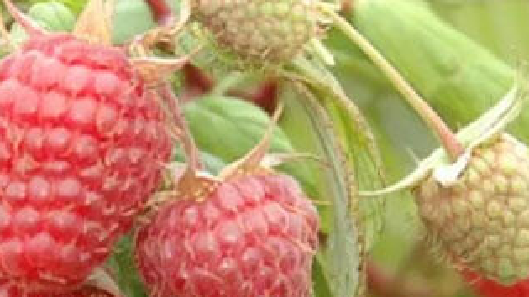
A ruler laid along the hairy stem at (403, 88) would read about 2.0 centimetres.
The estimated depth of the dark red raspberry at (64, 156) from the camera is 34.0 centimetres.
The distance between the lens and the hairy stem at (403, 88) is 36.5 centimetres.
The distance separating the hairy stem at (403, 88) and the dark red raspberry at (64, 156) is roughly 4.3 centimetres.
